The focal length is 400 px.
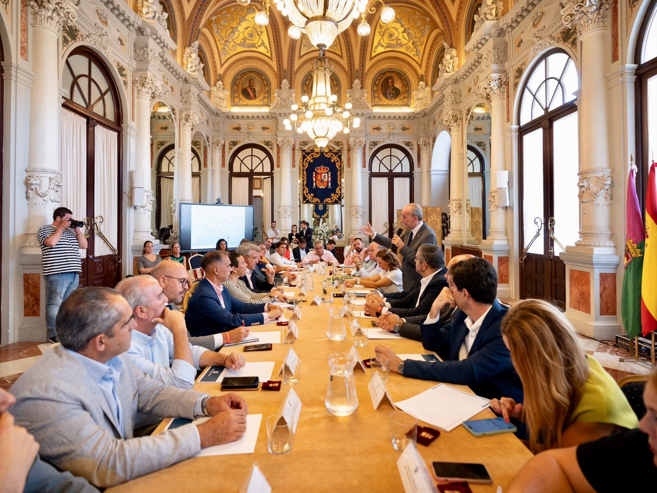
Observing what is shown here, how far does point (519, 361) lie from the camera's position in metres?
1.35

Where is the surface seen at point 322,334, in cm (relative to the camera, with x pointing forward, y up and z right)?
(261, -57, -4)

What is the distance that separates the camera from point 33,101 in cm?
492

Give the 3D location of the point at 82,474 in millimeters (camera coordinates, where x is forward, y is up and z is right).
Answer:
(1082, -621, -671)

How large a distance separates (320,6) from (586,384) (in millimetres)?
4116

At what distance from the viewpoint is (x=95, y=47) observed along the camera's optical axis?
20.3ft

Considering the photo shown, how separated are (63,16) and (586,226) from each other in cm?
746

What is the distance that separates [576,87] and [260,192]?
9.98m

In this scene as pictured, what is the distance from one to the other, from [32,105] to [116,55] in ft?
8.20

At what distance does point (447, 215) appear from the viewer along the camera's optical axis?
1244 cm

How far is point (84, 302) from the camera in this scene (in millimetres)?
1338

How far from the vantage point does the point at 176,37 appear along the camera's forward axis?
9.48m

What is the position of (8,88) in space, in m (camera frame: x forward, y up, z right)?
(4.64, 1.86, -3.78)

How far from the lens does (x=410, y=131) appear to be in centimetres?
1376

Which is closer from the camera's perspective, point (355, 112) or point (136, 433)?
point (136, 433)

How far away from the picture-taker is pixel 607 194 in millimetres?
5217

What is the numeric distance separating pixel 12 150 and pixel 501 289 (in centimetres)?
808

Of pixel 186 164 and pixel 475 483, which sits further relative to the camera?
pixel 186 164

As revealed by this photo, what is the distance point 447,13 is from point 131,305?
10945 millimetres

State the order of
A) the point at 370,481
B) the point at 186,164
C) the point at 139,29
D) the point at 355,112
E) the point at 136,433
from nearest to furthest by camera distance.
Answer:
the point at 370,481
the point at 136,433
the point at 139,29
the point at 186,164
the point at 355,112

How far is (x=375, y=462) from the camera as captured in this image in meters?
1.19

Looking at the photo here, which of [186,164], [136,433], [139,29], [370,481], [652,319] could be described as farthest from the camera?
[186,164]

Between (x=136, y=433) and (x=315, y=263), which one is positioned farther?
(x=315, y=263)
